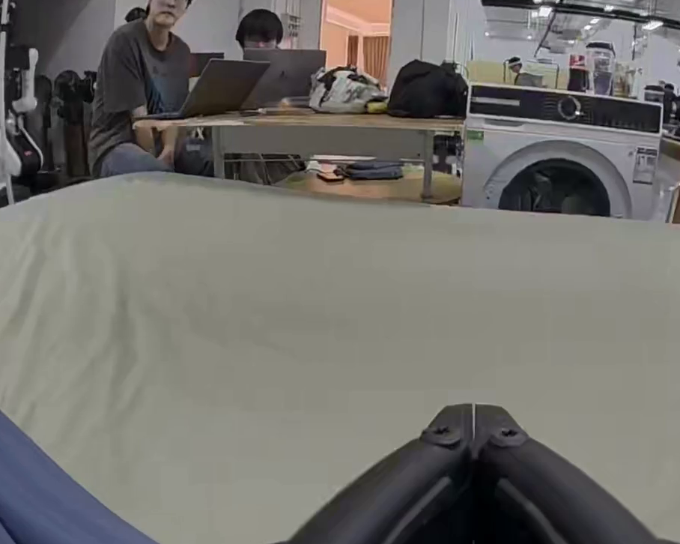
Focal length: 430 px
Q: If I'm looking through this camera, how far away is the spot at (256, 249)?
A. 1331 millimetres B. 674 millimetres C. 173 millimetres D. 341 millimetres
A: B
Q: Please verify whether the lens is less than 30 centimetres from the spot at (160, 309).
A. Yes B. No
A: B
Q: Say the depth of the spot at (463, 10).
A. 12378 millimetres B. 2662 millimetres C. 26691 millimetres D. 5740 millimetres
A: D
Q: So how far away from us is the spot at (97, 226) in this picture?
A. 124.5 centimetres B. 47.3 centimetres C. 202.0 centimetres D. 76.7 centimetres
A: D
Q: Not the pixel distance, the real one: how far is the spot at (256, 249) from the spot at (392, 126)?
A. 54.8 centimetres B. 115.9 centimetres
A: A
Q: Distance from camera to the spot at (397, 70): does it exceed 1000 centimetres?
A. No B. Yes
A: A
